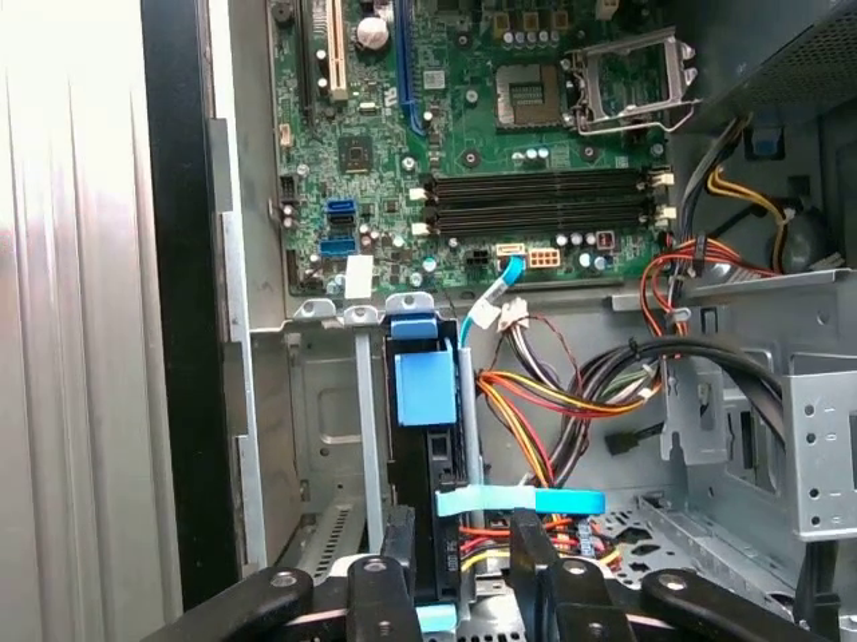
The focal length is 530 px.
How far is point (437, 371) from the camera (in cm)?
19.2
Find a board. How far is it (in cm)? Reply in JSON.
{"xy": [459, 52], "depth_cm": 33.4}
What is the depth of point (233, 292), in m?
0.18
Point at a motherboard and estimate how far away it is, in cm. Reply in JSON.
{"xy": [457, 141], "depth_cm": 33.4}
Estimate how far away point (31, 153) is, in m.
0.35
